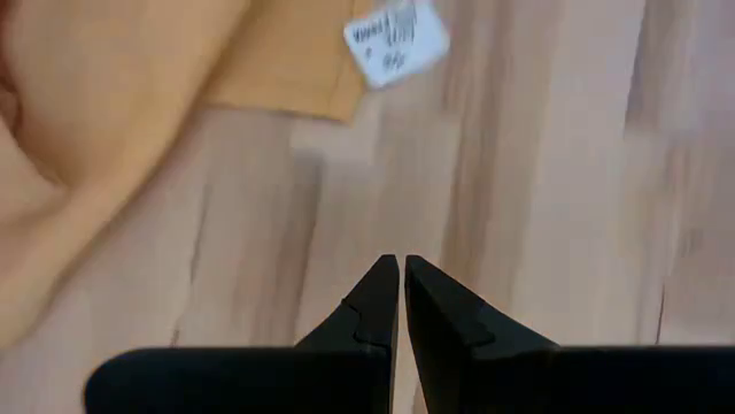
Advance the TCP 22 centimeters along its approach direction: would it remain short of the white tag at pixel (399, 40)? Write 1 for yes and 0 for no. 0
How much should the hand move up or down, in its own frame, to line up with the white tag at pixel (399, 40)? 7.2 centimeters up
